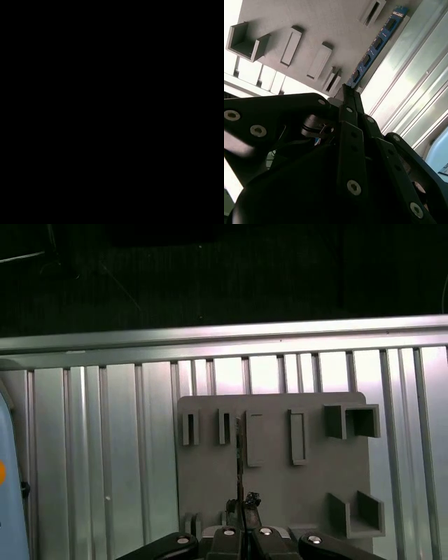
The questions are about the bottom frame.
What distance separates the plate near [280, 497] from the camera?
Approximately 30 centimetres.
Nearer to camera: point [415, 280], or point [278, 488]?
Point [278, 488].
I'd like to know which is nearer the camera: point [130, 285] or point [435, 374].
That's point [435, 374].
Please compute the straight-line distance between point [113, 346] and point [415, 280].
Roughly 137 centimetres in a straight line.
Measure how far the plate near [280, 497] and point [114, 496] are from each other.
Roughly 18 centimetres in a straight line.
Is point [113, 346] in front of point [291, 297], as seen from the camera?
yes
